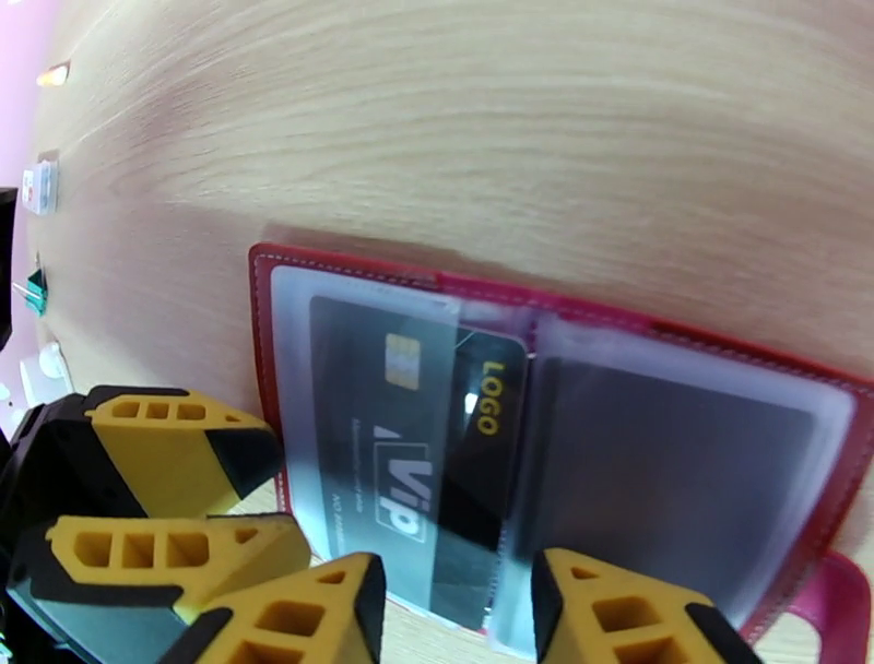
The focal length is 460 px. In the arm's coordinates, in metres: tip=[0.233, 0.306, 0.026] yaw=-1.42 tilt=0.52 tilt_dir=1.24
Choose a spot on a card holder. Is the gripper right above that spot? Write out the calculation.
Card holder: at (699, 460)
Spot straight below the gripper: (488, 537)
Offset right in the picture ≈ 0.043 m
Offset up in the picture ≈ 0.029 m
Picture right, in the arm's axes = (cos(yaw), sin(yaw)) = (cos(-1.42), sin(-1.42)) = (0.150, -0.989)
Picture up, in the arm's axes = (-sin(yaw), cos(yaw)) = (0.989, 0.150)
Move = offset right × picture right + offset up × picture up = 0.043 × (0.150, -0.989) + 0.029 × (0.989, 0.150) = (0.035, -0.038) m
New position = tip + move = (0.233, 0.306) + (0.035, -0.038) = (0.268, 0.268) m
Distance to move = √(0.035² + (-0.038)²) = 0.052 m
Lined up (within 0.02 m)? 0.052 ≥ 0.02, so no
